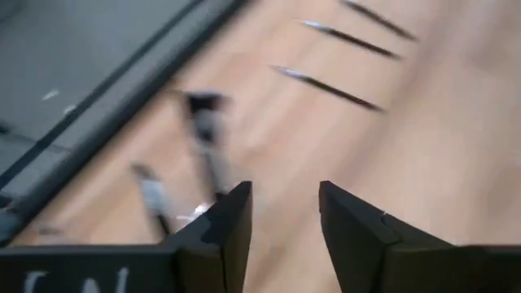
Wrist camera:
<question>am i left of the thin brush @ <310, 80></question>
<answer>yes</answer>
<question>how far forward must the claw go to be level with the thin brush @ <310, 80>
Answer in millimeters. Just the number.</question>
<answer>254</answer>
